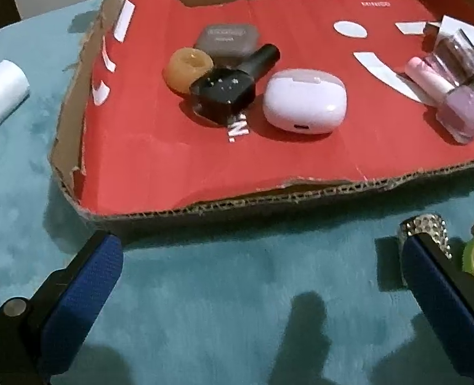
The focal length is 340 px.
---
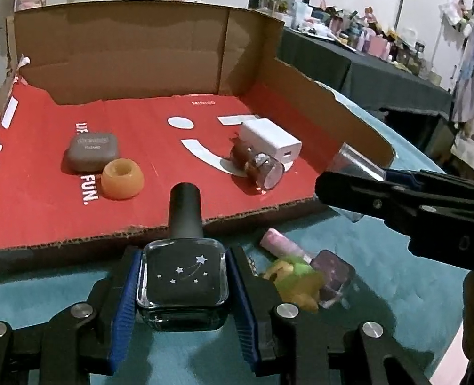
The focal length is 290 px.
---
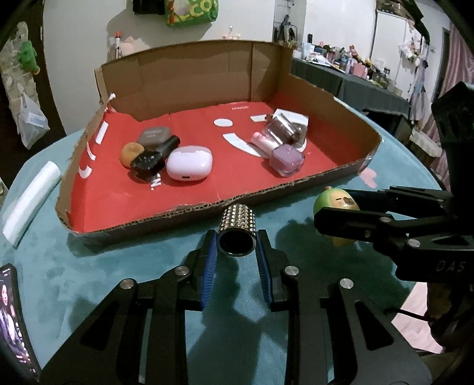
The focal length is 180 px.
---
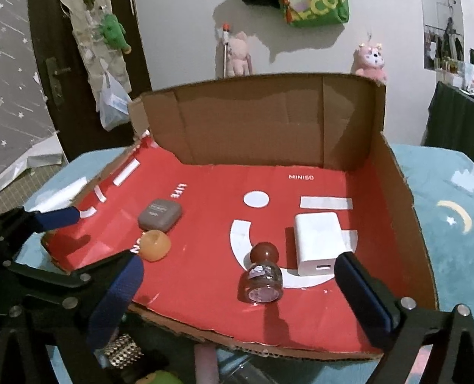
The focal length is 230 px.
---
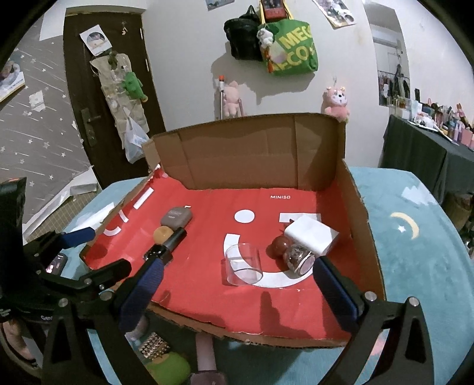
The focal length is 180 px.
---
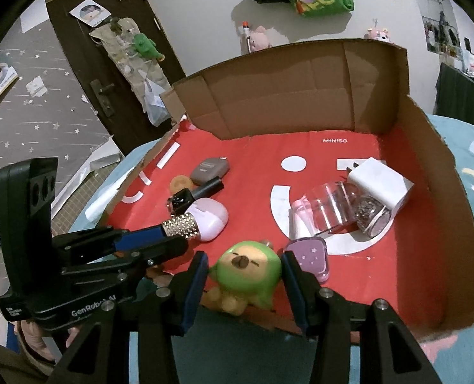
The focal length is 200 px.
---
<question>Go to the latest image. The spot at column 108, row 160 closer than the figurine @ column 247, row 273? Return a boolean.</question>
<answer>False</answer>
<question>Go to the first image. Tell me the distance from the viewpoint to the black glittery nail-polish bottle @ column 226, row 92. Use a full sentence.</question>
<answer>From where the picture was taken, the black glittery nail-polish bottle @ column 226, row 92 is about 20.4 centimeters away.</answer>
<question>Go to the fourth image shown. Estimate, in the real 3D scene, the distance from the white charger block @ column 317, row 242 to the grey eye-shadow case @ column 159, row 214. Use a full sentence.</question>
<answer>The real-world distance between the white charger block @ column 317, row 242 and the grey eye-shadow case @ column 159, row 214 is approximately 18.1 centimeters.</answer>
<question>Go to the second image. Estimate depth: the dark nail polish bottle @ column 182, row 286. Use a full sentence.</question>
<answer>The dark nail polish bottle @ column 182, row 286 sits 10.3 centimeters from the camera.</answer>
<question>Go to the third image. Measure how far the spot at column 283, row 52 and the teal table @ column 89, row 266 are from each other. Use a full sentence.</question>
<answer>Going straight from the spot at column 283, row 52 to the teal table @ column 89, row 266 covers 46.3 centimeters.</answer>
